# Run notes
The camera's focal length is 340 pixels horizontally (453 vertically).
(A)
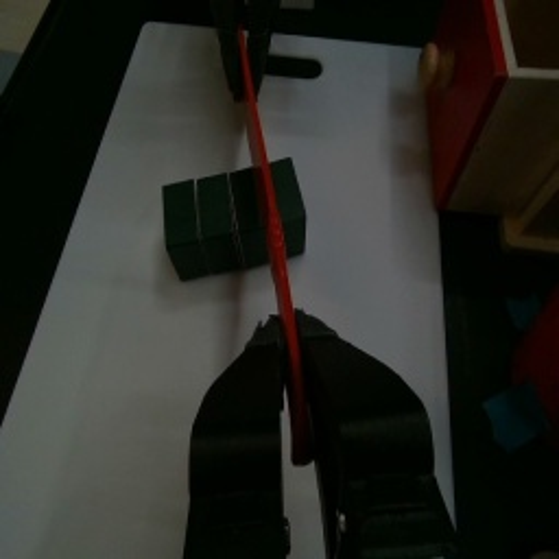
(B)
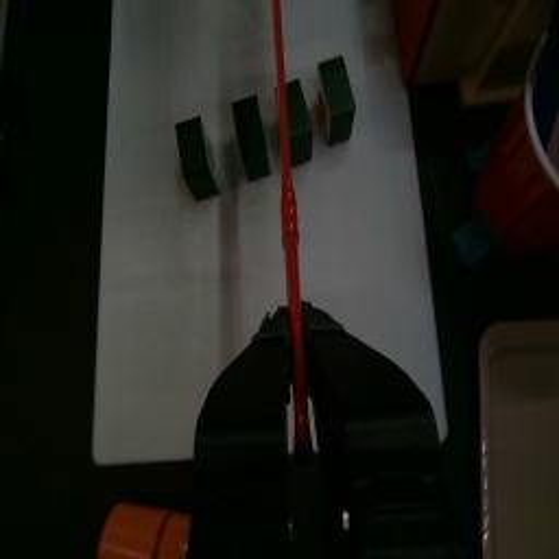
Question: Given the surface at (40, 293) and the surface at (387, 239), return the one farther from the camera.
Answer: surface at (40, 293)

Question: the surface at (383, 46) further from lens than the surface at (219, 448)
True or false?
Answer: true

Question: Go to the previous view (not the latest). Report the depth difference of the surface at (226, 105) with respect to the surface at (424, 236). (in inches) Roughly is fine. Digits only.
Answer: 2

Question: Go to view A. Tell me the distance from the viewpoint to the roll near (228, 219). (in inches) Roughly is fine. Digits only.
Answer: 8

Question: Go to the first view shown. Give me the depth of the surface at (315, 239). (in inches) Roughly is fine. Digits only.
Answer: 10

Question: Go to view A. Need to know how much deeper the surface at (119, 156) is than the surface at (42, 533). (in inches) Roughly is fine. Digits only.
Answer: 4

